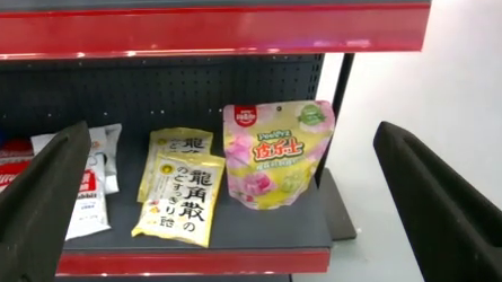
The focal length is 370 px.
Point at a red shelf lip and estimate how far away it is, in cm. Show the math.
Location: (272, 29)
Edges: (135, 9), (137, 56)
Apparent size = sqrt((137 - 135)**2 + (56 - 9)**2) = 47 px
True size ~ 3.8 cm
Depth = focal length * true size / apparent size = 370 * 3.8 / 47 = 29.9 cm
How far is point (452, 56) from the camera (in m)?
1.960
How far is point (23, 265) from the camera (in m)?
0.081
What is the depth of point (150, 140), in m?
0.769
